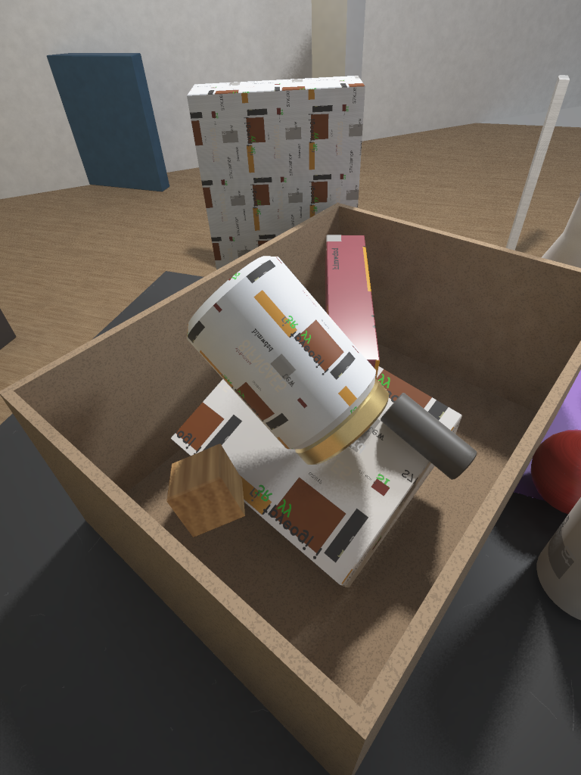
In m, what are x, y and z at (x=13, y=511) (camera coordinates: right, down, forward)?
(-0.270, 0.121, 0.439)

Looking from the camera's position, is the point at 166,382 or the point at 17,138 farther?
the point at 17,138

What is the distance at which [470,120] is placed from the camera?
13.391ft

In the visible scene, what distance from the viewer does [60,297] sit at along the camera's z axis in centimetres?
221.3

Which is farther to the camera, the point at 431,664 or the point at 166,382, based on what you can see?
the point at 166,382

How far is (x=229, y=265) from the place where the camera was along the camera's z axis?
42.8 centimetres

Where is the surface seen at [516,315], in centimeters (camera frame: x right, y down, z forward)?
(22.7, -7.2, 45.3)

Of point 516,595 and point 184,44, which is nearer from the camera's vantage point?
point 516,595

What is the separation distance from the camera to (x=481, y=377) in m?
0.52

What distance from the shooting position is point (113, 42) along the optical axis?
2888 millimetres

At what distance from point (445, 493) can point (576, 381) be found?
24.6 cm

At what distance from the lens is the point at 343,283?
16.27 inches

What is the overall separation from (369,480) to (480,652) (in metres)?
0.15

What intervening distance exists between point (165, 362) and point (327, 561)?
222mm

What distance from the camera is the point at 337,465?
0.36 m

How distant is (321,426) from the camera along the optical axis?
279 millimetres

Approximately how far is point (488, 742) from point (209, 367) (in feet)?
1.22
